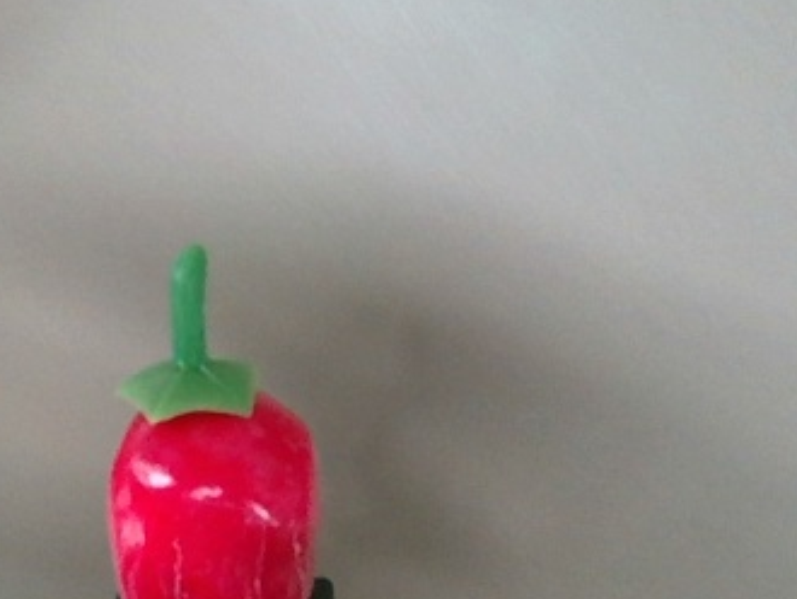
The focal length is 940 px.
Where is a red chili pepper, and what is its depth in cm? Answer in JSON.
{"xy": [213, 486], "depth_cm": 12.2}
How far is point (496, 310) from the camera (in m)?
0.238
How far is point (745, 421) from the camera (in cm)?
23.5
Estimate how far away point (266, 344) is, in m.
0.247
